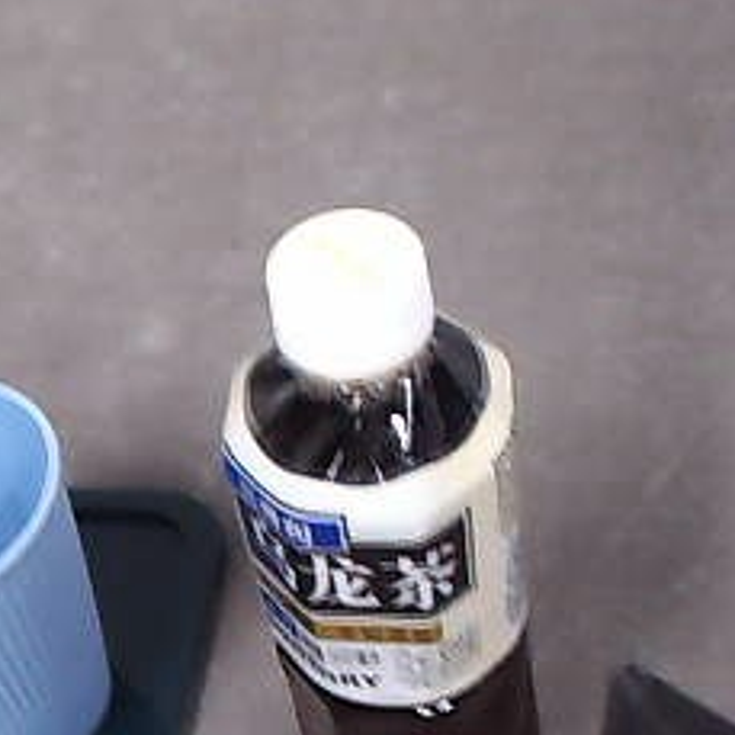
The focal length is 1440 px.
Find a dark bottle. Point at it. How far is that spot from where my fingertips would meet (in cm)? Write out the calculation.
Where the fingertips would meet: pixel (165, 720), depth ≈ 12.3 cm
Dark bottle: pixel (386, 553), depth ≈ 28.6 cm
Forward = object depth - fingertip depth = 28.6 - 12.3 = 16.3 cm
Right of the fingertips ≈ 4.5 cm
Down from the fingertips ≈ 0.6 cm
Distance = √(forward² + right² + down²) = √(16.3² + 4.5² + 0.6²) = 16.9 cm
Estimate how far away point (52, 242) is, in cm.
61.4
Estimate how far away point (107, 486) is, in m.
0.52
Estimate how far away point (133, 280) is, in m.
0.59
